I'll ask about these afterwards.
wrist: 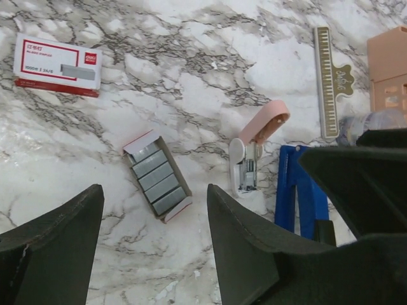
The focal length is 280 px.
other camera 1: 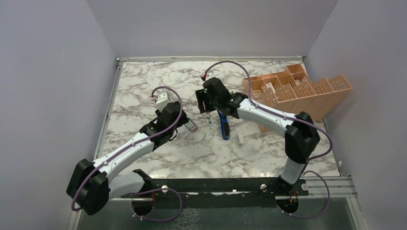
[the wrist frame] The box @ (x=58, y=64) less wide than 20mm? Nope
